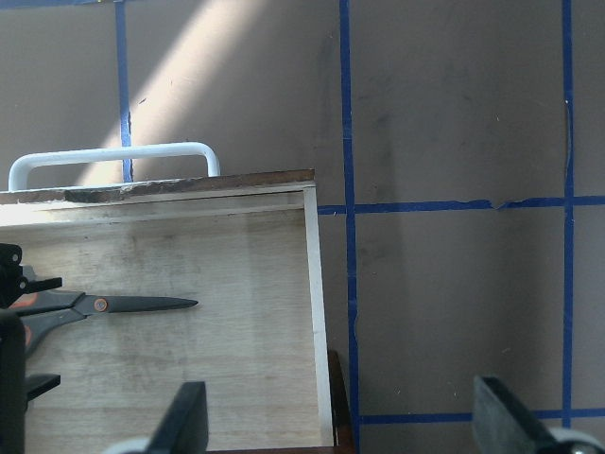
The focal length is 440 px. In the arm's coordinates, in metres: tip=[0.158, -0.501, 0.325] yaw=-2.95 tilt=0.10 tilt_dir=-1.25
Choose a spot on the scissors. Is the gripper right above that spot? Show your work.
Scissors: pixel (44, 311)
Spot straight below the gripper: (325, 305)
Offset right in the image ≈ -0.231 m
Offset up in the image ≈ -0.006 m
Image right, in the arm's axes = (cos(yaw), sin(yaw)) = (cos(-2.95), sin(-2.95)) = (-0.982, -0.190)
Image up, in the arm's axes = (-sin(yaw), cos(yaw)) = (0.190, -0.982)
Move = offset right * image right + offset up * image up = -0.231 * (-0.982, -0.190) + (-0.006) * (0.190, -0.982) = (0.226, 0.050) m
Target = tip + move = (0.158, -0.501) + (0.226, 0.050) = (0.384, -0.451) m
Length of the move = sqrt(0.226^2 + 0.050^2) = 0.231 m
Lined up (within 0.02 m)? 0.231 >= 0.02, so no
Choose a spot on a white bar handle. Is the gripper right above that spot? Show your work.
White bar handle: pixel (25, 163)
Spot straight below the gripper: (325, 305)
Offset right in the image ≈ -0.232 m
Offset up in the image ≈ 0.113 m
Image right, in the arm's axes = (cos(yaw), sin(yaw)) = (cos(-2.95), sin(-2.95)) = (-0.982, -0.190)
Image up, in the arm's axes = (-sin(yaw), cos(yaw)) = (0.190, -0.982)
Move = offset right * image right + offset up * image up = -0.232 * (-0.982, -0.190) + 0.113 * (0.190, -0.982) = (0.249, -0.067) m
Target = tip + move = (0.158, -0.501) + (0.249, -0.067) = (0.407, -0.568) m
Length of the move = sqrt(0.249^2 + (-0.067)^2) = 0.258 m
Lined up (within 0.02 m)? 0.258 >= 0.02, so no
